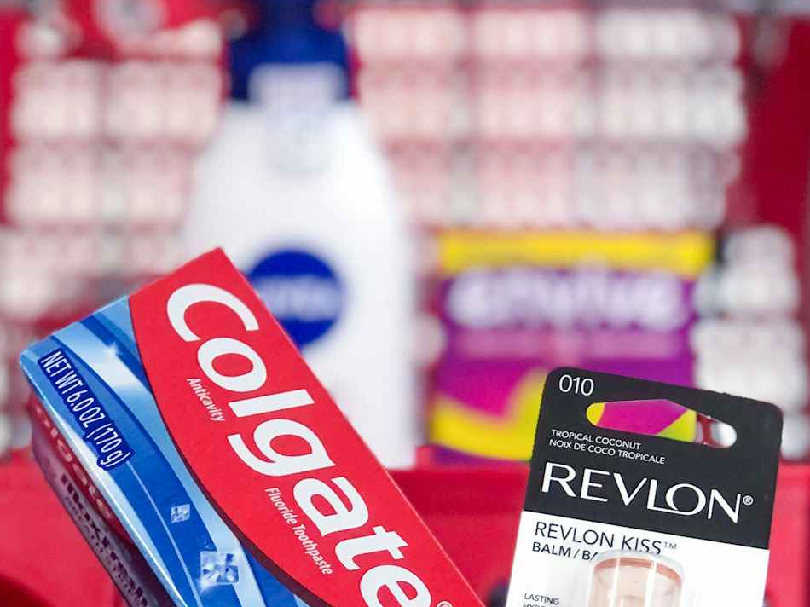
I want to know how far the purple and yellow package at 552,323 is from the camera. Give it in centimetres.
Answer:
81.9 cm
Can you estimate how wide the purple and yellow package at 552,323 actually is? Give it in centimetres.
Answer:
10.8 cm
